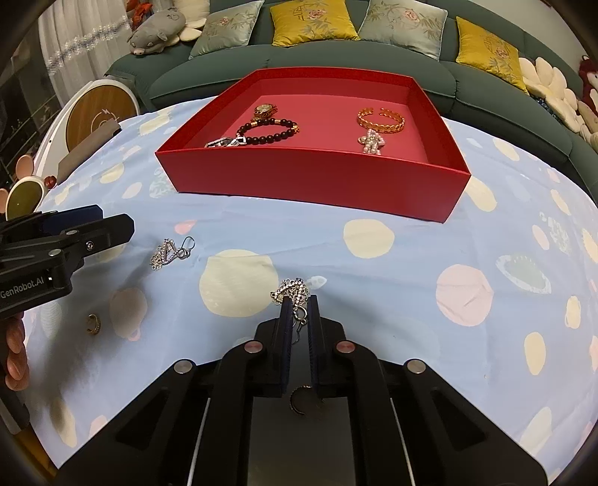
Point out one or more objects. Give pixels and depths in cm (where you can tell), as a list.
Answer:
- red tray [310,180]: 15.2 cm
- silver rhinestone earring [293,292]: 13.3 cm
- gold bangle [381,120]
- gold ring [93,323]

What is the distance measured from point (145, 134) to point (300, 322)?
1.312 ft

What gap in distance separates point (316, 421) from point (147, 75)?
146.7cm

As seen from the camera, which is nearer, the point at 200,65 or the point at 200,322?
the point at 200,322

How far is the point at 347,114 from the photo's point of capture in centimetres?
25.7

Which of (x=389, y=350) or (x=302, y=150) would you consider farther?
(x=302, y=150)

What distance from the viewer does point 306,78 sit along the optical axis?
0.282 metres

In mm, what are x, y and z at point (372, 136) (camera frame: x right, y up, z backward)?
(71, 104, -199)

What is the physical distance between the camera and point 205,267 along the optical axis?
0.148 metres

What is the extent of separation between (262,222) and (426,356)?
0.458 feet

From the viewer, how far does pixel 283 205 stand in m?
0.173

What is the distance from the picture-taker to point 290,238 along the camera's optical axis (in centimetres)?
15.6

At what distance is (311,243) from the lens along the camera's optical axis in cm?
15.2

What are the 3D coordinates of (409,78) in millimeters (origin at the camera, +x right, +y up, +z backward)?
(156, 233, -238)

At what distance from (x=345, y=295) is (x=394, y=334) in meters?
0.037

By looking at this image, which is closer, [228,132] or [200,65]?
[228,132]

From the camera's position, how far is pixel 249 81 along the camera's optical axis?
0.893ft

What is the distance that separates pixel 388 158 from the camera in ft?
0.401
